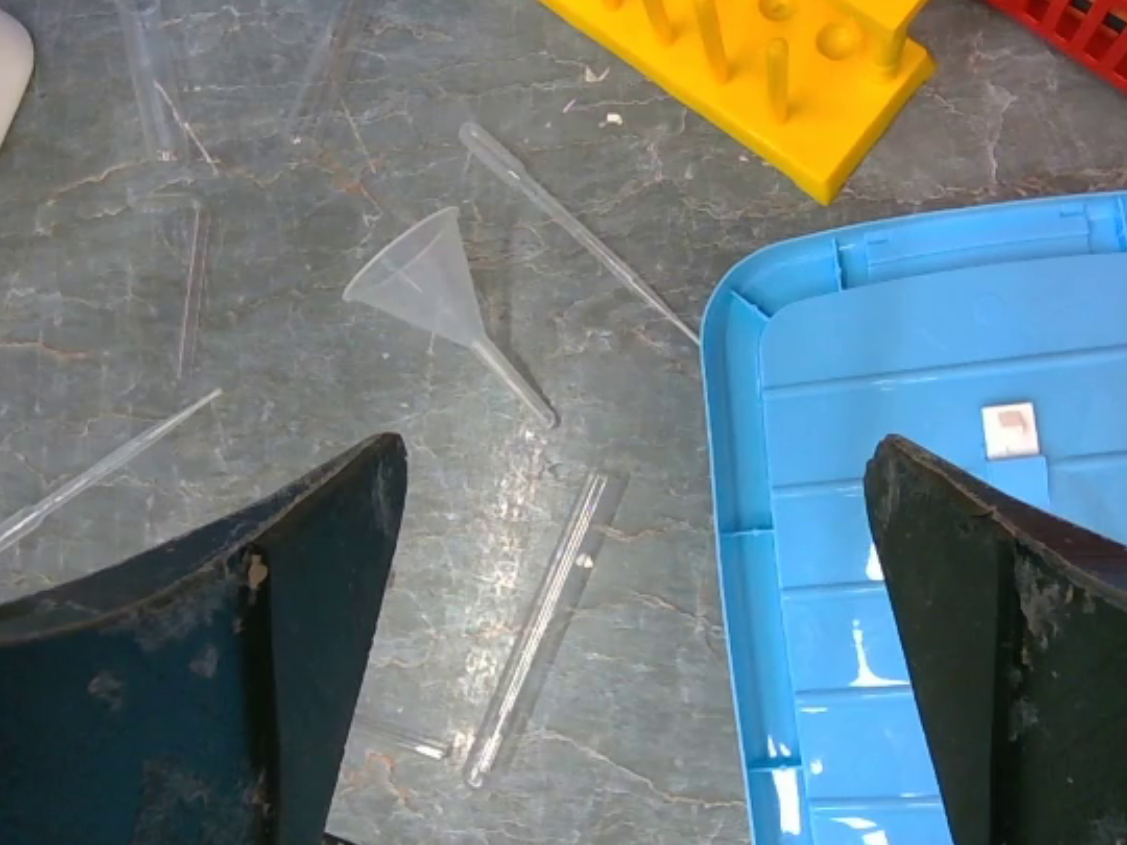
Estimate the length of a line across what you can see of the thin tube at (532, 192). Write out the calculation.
Real span ≈ 13.5 cm
Edge pixels: (462, 125), (663, 317)
Apparent span = sqrt((663 - 462)^2 + (317 - 125)^2) = 278 px
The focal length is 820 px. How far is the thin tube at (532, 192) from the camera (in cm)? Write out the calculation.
Distance = focal length * real span / apparent span = 820 * 13.5 / 278 = 39.8 cm
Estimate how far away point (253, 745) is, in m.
0.092
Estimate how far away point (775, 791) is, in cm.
32.9
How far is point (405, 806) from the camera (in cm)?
36.4
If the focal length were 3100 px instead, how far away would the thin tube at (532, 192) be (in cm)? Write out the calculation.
Distance = focal length * real span / apparent span = 3100 * 13.5 / 278 = 150.5 cm
